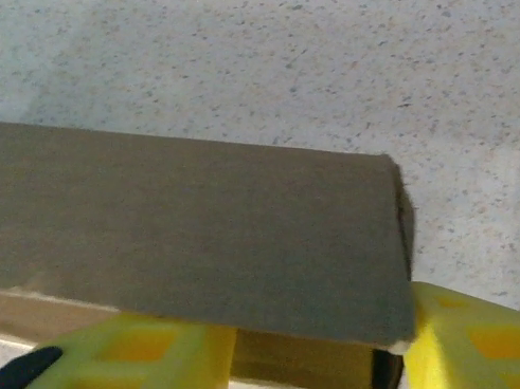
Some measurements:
Which direction, left or right, aligns the end effector with the cardboard at (253, 238)?
Left, as far as I can tell.
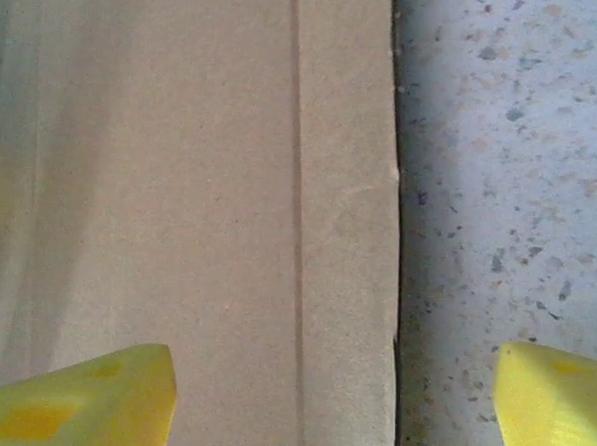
Which direction, left or right, aligns the end effector with the cardboard at (161, 71)?
Left, as far as I can tell.
